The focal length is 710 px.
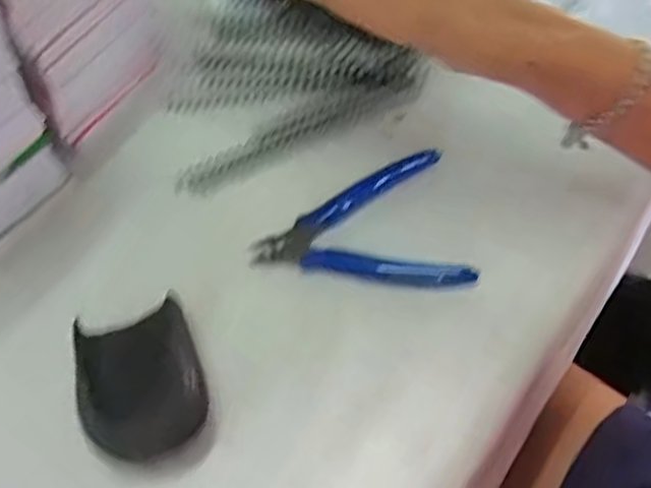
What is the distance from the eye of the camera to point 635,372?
2.869 feet

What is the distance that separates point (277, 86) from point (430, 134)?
10.9 cm

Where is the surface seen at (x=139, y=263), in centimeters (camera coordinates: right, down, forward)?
(-10.7, 1.1, 41.1)

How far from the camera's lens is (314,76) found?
467 millimetres

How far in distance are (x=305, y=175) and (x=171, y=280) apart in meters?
0.100

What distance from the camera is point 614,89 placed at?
1.005 ft

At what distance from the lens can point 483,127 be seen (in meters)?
0.425

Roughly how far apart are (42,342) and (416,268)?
0.677 feet

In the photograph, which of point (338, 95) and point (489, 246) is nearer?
point (489, 246)

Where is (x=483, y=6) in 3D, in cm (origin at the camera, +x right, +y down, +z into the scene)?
(6.6, -9.8, 29.6)

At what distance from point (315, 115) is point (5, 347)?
0.222m

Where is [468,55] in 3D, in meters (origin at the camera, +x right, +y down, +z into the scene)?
(0.062, -0.082, 0.312)

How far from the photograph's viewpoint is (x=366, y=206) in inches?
16.23

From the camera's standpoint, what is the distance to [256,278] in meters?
0.398

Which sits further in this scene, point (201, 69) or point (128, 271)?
point (201, 69)

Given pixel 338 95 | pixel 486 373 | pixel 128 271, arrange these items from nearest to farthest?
pixel 486 373
pixel 128 271
pixel 338 95

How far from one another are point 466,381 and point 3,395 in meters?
0.240

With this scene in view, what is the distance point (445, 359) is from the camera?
371 mm

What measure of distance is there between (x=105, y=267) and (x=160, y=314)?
0.193 ft

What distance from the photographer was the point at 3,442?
0.356m

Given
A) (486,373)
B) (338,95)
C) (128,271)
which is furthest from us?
(338,95)

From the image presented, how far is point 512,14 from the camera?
0.972 ft
